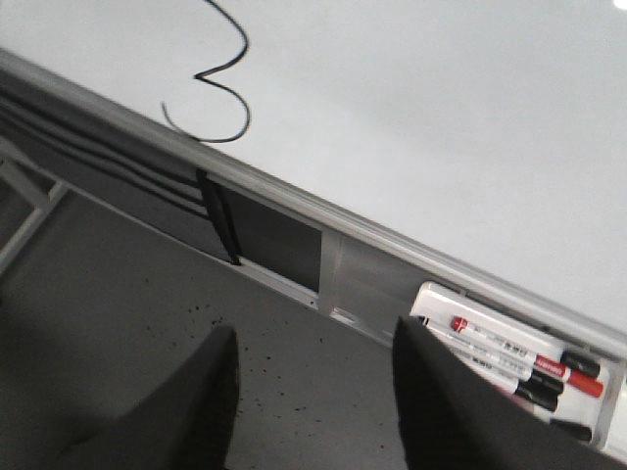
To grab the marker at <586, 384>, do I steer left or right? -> right
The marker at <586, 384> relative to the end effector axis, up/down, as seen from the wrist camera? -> down 22.8 centimetres
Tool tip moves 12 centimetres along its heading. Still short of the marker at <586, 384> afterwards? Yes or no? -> yes
